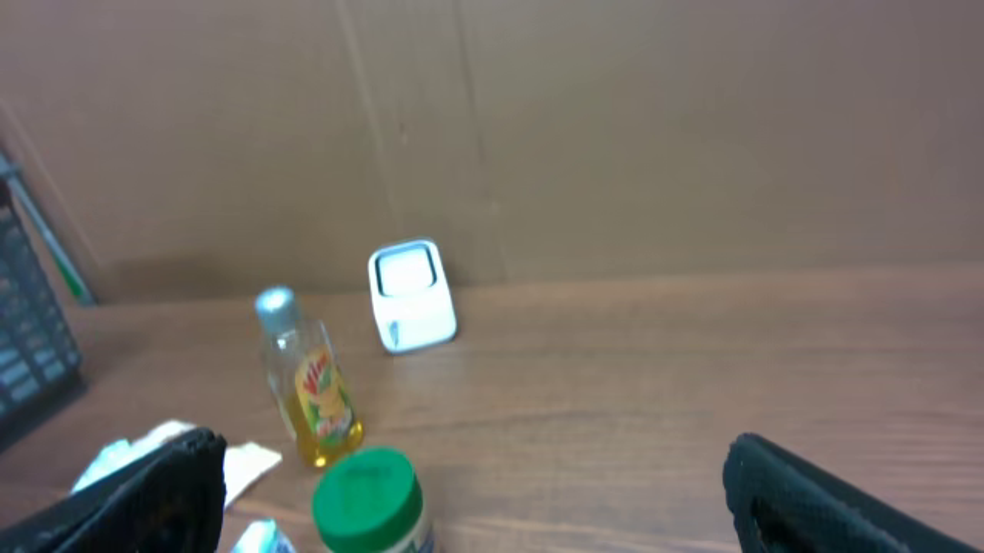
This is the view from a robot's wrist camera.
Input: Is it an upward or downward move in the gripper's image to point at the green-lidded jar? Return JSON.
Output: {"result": "down"}
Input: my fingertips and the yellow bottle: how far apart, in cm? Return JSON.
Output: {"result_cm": 35.7}
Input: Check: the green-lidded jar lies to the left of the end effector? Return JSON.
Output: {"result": true}
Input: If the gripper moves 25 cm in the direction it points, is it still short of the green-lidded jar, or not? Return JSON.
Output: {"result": false}
